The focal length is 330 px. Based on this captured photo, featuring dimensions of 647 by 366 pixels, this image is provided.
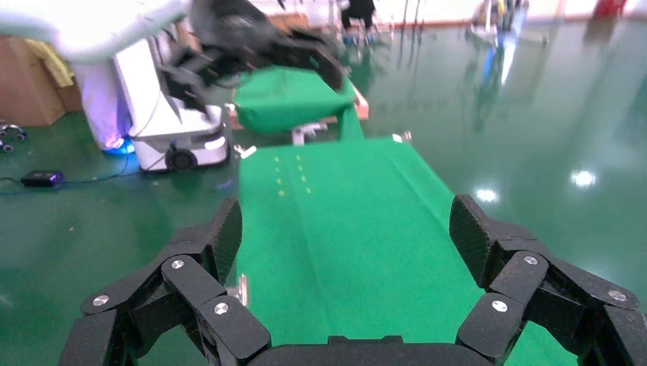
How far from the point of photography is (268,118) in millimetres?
1484

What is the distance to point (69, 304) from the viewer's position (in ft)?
4.109

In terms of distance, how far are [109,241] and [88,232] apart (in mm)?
151

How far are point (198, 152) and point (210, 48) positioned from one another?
6.026 feet

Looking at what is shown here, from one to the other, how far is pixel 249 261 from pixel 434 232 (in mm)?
420

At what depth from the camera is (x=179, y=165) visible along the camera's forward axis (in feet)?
6.564

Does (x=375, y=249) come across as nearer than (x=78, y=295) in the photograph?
Yes

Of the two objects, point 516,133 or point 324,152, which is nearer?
point 324,152

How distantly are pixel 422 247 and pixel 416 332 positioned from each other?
205 mm

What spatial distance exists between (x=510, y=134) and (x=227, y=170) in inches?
74.84

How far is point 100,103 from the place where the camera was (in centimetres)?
205.7

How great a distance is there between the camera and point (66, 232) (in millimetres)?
1581

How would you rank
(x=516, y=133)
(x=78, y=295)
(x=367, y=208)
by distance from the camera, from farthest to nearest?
(x=516, y=133)
(x=78, y=295)
(x=367, y=208)

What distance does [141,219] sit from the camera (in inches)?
64.77

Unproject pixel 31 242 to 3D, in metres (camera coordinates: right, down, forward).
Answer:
(-1.373, 0.259, 1.539)

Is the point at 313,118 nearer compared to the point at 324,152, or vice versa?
the point at 324,152

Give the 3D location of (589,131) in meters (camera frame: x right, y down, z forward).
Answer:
(1.821, -0.382, 2.275)

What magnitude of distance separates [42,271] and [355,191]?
55.50 inches

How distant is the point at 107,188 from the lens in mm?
1867

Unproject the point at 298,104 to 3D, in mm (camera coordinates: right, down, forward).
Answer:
(-120, -363, 1476)

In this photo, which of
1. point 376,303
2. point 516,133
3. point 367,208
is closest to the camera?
point 376,303

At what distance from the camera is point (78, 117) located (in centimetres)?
276.0

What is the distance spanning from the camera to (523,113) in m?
2.552
